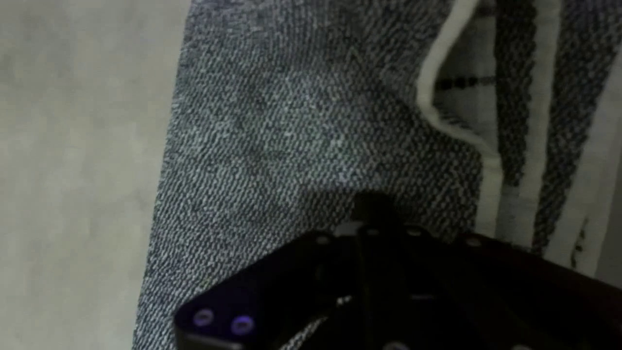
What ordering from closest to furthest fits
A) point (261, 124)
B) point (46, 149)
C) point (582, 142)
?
point (582, 142), point (261, 124), point (46, 149)

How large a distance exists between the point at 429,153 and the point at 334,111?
0.048 metres

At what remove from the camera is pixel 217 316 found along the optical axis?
8.7 centimetres

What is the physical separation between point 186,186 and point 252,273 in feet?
0.362

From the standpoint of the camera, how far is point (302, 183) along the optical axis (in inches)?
6.79

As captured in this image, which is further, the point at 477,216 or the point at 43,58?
the point at 43,58

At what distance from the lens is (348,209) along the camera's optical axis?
165 millimetres

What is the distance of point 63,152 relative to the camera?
11.98 inches

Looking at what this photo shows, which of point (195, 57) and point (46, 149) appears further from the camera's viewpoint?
point (46, 149)

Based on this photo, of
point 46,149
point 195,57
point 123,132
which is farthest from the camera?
point 46,149

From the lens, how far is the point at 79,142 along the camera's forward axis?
0.297 metres

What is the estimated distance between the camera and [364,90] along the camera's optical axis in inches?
6.59

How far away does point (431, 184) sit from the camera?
154 millimetres

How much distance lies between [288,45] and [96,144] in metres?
0.198

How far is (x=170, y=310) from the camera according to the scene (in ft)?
0.632

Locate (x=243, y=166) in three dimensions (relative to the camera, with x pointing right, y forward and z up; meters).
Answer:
(-0.036, 0.186, 0.005)

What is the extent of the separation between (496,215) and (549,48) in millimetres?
70

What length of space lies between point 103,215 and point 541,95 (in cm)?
29.7

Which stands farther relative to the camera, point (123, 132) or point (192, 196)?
point (123, 132)

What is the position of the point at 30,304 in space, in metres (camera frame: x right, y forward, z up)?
(-0.243, 0.309, -0.110)

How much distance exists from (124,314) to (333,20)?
0.817ft

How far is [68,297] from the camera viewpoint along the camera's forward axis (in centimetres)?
29.0

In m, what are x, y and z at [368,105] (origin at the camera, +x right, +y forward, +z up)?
(0.026, 0.166, 0.033)
